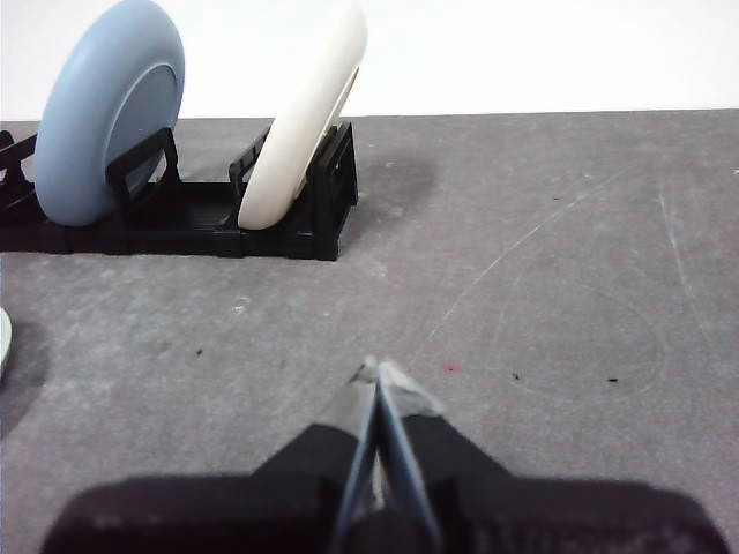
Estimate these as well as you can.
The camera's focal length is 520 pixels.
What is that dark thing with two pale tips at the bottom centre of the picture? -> It is the gripper that the camera is mounted with.
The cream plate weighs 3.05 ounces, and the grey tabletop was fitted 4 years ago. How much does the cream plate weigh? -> The cream plate weighs 3.05 ounces.
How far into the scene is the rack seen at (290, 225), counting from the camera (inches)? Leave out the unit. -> 17
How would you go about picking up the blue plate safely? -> Grip the rim and lift straight up
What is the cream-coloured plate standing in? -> A black rack
